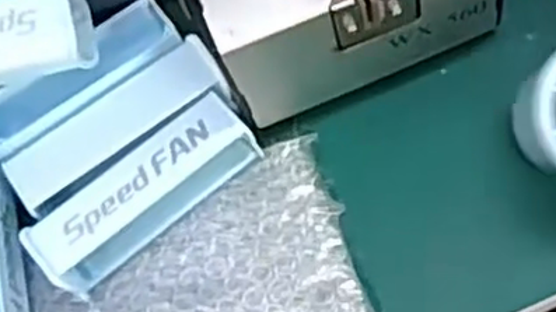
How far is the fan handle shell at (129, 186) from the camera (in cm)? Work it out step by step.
Edges: (42, 273), (239, 117)
Actual size: about 11.0 cm
Apparent size = sqrt((239 - 42)^2 + (273 - 117)^2) = 251 px
Focal length: about 850 px
Depth = focal length * actual size / apparent size = 850 * 11.0 / 251 = 37.3 cm
